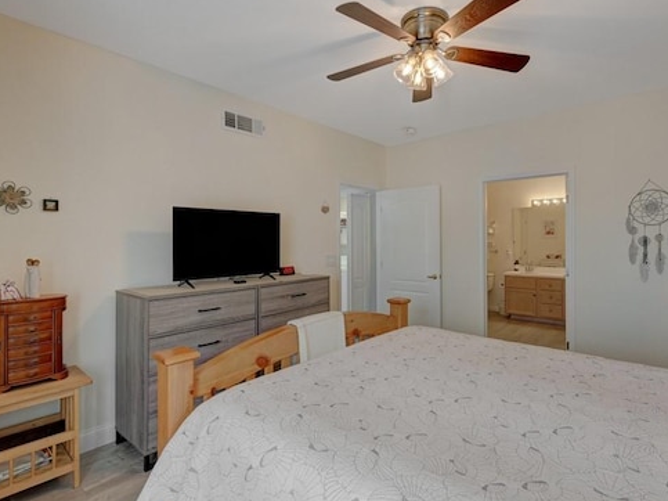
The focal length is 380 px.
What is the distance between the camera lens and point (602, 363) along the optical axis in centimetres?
176

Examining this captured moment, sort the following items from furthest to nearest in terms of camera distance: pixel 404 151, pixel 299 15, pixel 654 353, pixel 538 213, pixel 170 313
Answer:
1. pixel 538 213
2. pixel 404 151
3. pixel 654 353
4. pixel 170 313
5. pixel 299 15

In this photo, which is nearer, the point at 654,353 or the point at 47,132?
the point at 47,132

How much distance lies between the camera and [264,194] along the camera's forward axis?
3616 millimetres

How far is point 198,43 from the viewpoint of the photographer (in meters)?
2.45

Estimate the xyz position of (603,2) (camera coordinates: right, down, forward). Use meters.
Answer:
(1.43, -1.31, 1.83)

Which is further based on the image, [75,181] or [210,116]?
[210,116]

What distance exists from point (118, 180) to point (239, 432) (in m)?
2.16

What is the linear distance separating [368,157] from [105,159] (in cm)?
290

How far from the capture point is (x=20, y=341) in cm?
216

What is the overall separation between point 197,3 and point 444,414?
7.56 feet

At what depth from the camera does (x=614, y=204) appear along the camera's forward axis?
3225 mm

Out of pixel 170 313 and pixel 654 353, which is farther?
pixel 654 353

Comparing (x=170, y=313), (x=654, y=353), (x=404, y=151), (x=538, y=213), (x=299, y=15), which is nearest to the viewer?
(x=299, y=15)

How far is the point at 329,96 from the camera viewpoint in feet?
10.7

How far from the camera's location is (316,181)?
13.4ft

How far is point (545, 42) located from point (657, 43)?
74 cm

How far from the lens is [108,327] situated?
272cm

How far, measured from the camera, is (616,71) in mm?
2635

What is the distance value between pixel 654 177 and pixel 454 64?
204cm

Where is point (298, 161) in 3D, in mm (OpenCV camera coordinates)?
(-354, -926, 3894)

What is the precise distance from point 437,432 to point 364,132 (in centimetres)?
368

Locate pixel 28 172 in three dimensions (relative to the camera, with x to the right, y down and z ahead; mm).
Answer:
(-1807, -474, 2385)
